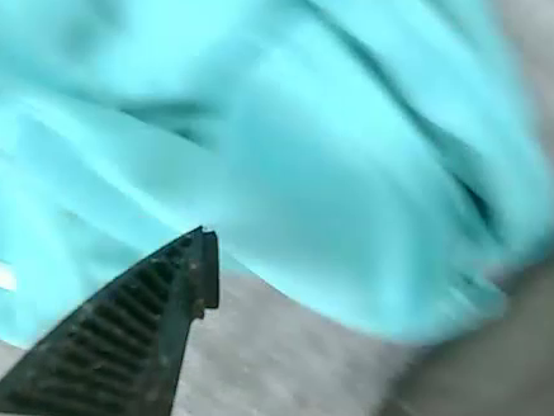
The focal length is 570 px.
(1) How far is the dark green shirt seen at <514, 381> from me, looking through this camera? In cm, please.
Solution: Roughly 21.3 centimetres.
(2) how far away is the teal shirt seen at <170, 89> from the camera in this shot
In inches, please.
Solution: Maybe 6.6 inches.
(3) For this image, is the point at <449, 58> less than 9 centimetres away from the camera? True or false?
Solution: False
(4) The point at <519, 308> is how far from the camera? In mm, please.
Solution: 205 millimetres.
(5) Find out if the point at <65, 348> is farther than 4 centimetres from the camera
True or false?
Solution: True
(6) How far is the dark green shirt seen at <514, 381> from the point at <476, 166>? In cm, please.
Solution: They're about 8.6 centimetres apart.
